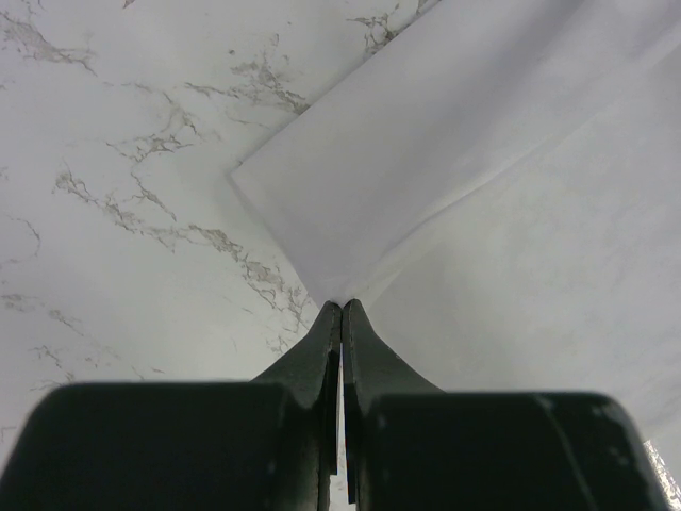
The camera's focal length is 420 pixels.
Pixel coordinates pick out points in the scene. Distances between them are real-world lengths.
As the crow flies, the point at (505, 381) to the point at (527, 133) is 15.7 cm.
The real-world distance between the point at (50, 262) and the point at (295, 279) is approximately 15.4 cm.
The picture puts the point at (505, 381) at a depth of 27.3 cm.
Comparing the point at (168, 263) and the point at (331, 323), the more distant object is the point at (168, 263).
